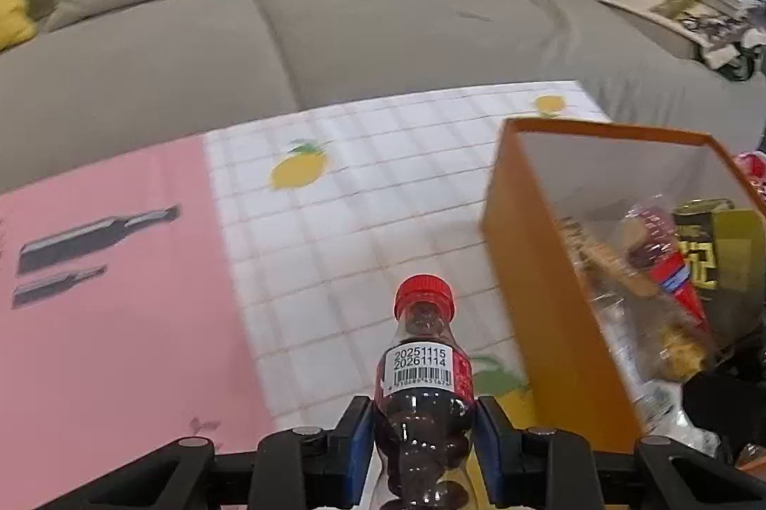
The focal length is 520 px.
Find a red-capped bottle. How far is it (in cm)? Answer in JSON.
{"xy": [425, 504], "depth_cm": 12.0}
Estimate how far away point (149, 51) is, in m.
0.630
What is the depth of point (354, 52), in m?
0.673
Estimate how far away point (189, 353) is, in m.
0.357
